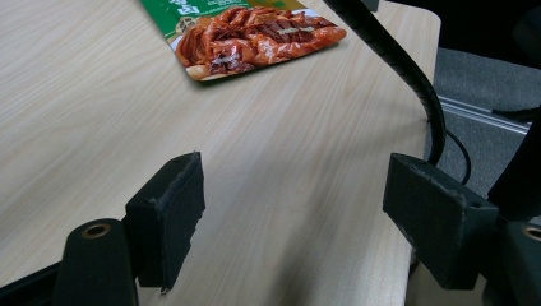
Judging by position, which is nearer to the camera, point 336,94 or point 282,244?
point 282,244

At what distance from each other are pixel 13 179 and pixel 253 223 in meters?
0.156

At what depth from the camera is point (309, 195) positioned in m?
0.173

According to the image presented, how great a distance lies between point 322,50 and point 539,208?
1.022 feet

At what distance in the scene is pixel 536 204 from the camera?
0.314m

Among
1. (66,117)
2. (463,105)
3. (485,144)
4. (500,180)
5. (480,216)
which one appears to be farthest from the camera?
(463,105)

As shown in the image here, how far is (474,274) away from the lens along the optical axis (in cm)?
6.7

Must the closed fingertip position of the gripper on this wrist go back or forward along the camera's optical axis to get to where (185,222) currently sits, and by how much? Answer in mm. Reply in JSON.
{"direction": "back", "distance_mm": 30}

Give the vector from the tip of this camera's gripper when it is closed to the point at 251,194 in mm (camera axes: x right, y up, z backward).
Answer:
(-21, -20, -60)

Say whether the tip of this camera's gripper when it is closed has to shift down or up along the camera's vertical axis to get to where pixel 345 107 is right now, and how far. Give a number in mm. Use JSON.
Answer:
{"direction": "up", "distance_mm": 43}

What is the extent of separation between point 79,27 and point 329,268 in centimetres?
33.1

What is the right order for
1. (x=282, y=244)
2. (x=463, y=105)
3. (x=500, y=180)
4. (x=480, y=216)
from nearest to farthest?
(x=480, y=216)
(x=282, y=244)
(x=500, y=180)
(x=463, y=105)

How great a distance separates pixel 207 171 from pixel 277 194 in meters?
0.049

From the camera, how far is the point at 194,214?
0.090 metres

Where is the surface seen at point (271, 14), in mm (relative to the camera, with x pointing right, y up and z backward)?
(2, 147, -293)

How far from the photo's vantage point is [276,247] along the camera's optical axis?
0.153m

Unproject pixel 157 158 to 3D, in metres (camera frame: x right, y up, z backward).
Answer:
(-0.076, -0.004, -0.187)

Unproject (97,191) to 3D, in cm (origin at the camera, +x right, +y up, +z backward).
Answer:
(-10.7, -2.5, -17.1)

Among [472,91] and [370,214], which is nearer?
[370,214]

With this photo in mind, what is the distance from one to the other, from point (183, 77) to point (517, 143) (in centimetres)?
131.8

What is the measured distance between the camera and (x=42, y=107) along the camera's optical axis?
21.4cm

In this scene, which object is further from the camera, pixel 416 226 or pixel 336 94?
pixel 336 94

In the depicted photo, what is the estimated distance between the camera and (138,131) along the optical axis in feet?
0.661

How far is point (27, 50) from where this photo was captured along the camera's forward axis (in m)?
0.259

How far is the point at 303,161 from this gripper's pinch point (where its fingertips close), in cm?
7.8

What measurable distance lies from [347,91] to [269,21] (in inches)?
4.53

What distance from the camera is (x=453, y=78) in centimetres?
130.1
